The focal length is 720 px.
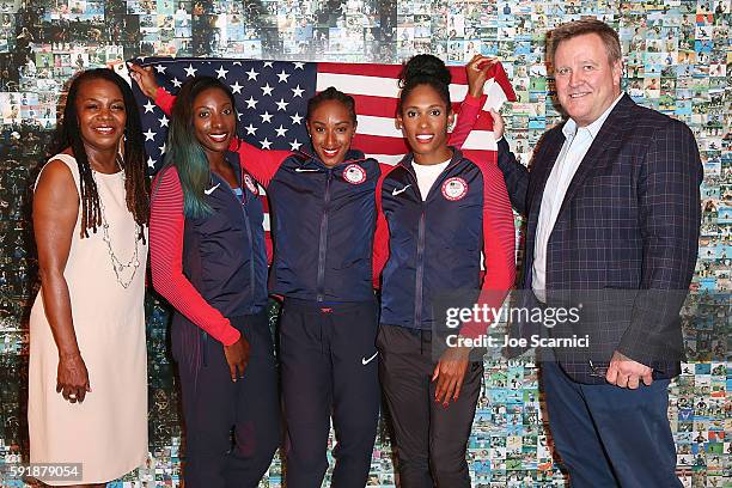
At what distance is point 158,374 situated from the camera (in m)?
3.32

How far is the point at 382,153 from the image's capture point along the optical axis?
313cm

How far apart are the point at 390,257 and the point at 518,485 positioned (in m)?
1.54

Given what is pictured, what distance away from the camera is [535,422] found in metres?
3.42

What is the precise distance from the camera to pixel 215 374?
2553 millimetres

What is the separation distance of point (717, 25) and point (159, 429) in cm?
313

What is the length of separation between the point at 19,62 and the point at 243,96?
3.29ft

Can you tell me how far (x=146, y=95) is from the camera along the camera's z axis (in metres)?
3.06

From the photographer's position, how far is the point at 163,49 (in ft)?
10.4

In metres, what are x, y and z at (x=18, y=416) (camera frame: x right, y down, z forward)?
(-1.60, 0.79, 3.32)

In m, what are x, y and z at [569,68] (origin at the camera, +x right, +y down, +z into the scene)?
(0.66, -0.56, 2.32)

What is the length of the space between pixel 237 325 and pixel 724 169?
2.30 meters

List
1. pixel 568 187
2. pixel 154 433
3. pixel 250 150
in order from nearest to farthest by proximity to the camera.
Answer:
1. pixel 568 187
2. pixel 250 150
3. pixel 154 433

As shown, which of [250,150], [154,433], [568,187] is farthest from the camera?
[154,433]

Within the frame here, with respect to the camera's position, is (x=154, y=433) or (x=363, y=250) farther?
(x=154, y=433)

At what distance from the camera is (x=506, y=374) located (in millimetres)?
3408

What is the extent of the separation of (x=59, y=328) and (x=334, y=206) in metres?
1.01

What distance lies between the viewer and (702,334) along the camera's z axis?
338 centimetres

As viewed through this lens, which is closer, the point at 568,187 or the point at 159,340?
the point at 568,187

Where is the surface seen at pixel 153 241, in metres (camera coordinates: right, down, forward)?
(-0.74, -0.01, 2.50)

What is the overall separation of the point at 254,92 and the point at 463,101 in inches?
35.4

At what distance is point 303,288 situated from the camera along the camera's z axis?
262 centimetres

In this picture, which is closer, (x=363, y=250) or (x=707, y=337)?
(x=363, y=250)
